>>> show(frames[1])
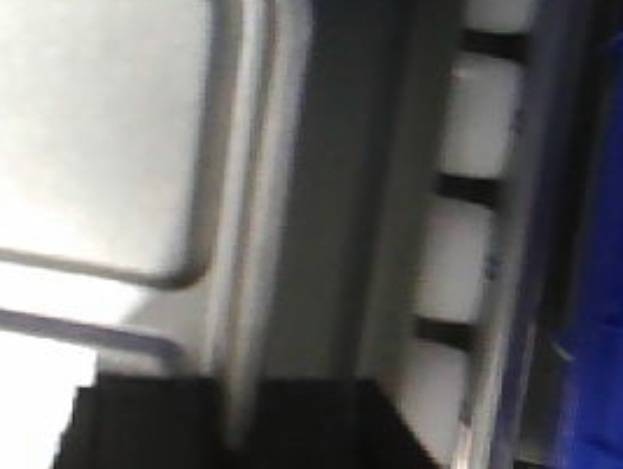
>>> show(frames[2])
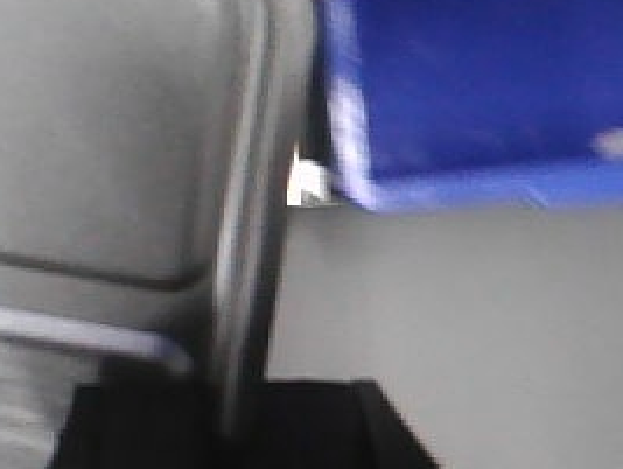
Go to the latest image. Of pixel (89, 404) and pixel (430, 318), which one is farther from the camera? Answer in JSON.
{"answer": "pixel (430, 318)"}

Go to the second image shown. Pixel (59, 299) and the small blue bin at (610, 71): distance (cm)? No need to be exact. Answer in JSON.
{"answer_cm": 88}

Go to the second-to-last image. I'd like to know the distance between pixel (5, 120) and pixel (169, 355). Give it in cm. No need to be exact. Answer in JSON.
{"answer_cm": 3}

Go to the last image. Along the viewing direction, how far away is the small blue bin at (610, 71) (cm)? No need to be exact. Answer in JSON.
{"answer_cm": 96}

